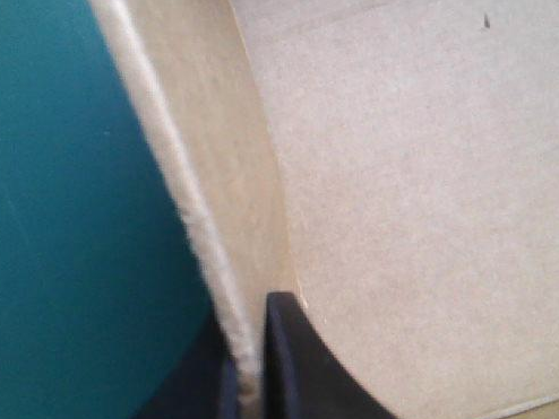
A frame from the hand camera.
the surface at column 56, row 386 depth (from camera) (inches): 8
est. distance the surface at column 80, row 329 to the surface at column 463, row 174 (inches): 6
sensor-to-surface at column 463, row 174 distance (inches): 8
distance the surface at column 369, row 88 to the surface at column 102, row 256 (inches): 4
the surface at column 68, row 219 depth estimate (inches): 7
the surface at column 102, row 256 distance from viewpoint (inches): 7
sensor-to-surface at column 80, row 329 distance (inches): 8
